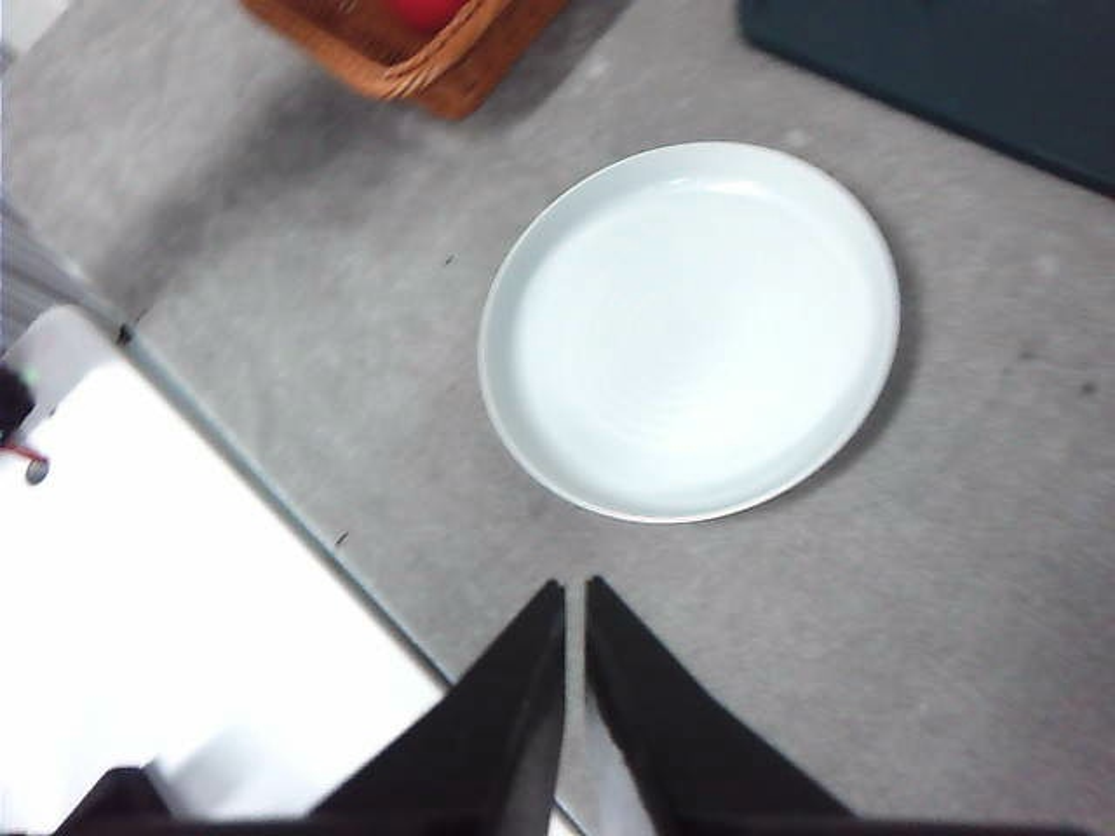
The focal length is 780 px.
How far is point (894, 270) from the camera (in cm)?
34.0
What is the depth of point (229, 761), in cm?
36.6
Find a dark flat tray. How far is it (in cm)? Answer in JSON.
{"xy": [943, 79], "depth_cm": 35.8}
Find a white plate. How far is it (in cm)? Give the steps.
Pixel: (690, 326)
Opposite edges: (479, 332), (899, 332)
Apparent span = 899 - 479 = 420 px
Real span: about 18.7 cm
Depth = focal length * real span / apparent span = 780 * 18.7 / 420 = 34.7 cm
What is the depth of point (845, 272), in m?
0.341
